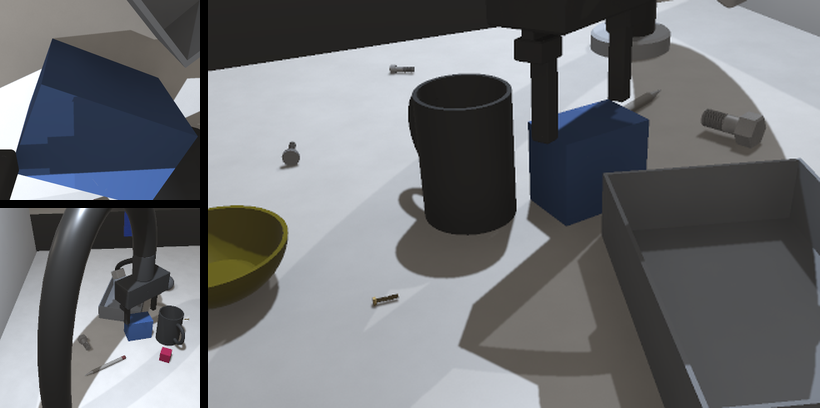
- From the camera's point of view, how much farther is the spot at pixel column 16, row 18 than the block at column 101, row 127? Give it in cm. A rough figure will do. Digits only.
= 4
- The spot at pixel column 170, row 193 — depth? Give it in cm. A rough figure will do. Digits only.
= 15
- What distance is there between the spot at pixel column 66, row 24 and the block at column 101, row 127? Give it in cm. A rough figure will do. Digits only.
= 7
